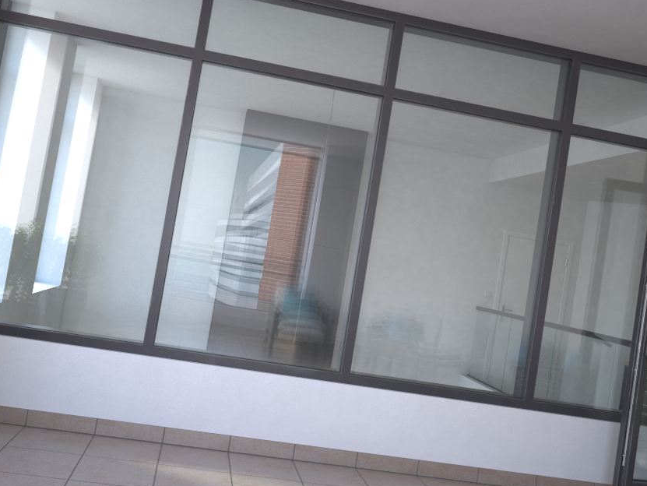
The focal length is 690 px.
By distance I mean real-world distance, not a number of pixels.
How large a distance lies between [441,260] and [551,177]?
94 cm

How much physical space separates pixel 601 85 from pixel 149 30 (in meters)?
3.01

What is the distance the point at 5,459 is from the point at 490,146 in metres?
3.40

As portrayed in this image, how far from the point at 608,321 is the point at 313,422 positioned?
210 centimetres

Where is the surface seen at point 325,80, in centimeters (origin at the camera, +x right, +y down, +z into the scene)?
(1, -103, 437)

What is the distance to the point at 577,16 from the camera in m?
4.12

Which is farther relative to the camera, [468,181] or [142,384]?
[468,181]

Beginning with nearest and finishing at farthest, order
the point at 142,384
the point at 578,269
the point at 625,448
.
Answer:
1. the point at 142,384
2. the point at 625,448
3. the point at 578,269

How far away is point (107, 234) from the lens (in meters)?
4.15

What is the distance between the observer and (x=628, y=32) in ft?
13.9

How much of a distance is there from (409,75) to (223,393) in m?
2.34

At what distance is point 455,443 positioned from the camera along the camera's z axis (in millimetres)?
4453

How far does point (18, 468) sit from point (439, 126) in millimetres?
3143

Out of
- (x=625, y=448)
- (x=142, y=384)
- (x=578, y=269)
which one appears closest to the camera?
(x=142, y=384)

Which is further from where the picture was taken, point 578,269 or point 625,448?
point 578,269

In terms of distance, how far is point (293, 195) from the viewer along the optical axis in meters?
4.35

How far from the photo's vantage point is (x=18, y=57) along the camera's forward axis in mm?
4064

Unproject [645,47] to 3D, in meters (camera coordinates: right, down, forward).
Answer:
(2.04, -1.24, 4.45)

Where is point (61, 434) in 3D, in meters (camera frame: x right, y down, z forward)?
(-1.52, 1.11, 3.97)

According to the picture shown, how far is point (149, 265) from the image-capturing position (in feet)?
13.7

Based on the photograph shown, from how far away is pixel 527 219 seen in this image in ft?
15.2

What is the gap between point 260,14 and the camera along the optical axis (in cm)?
433

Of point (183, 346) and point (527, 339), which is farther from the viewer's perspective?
point (527, 339)
